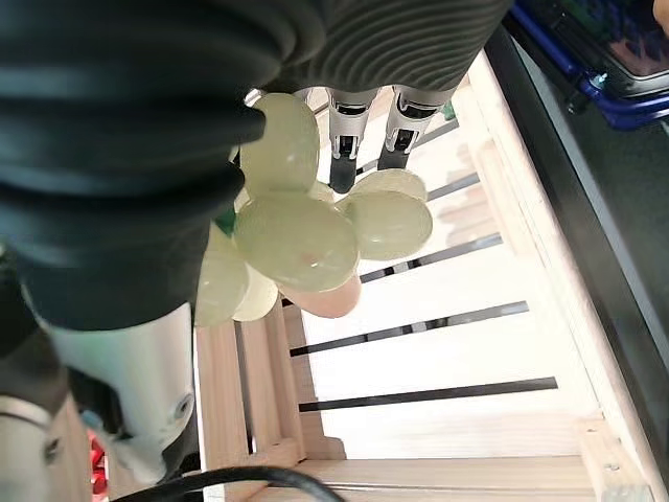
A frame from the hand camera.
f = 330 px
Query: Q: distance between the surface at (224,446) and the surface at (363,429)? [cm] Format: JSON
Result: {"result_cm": 16.3}
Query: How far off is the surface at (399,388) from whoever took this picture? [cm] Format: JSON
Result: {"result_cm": 38.8}
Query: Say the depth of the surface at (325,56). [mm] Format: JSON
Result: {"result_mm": 79}
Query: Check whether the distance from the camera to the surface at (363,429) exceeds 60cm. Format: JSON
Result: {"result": false}
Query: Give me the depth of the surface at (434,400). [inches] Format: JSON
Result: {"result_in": 14.4}
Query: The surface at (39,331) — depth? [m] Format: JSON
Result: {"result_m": 0.104}
